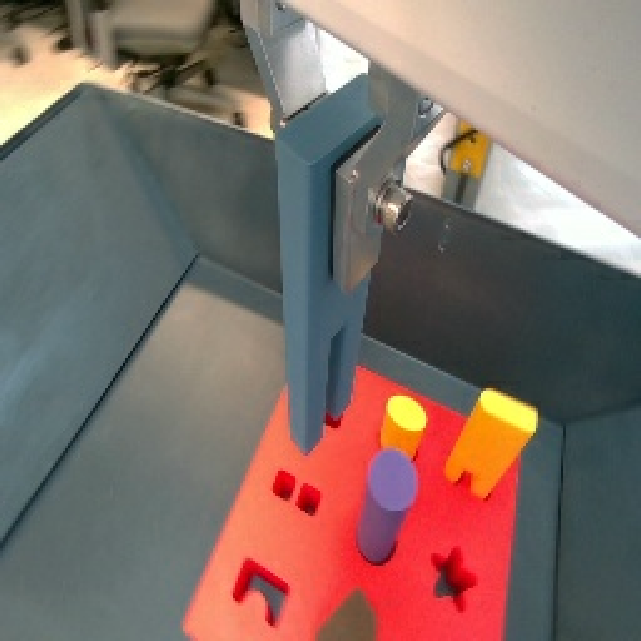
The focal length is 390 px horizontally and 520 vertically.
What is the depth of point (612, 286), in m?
0.348
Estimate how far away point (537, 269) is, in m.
0.372
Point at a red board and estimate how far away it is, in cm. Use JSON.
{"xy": [291, 522], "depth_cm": 34.1}
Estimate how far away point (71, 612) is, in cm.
35.2
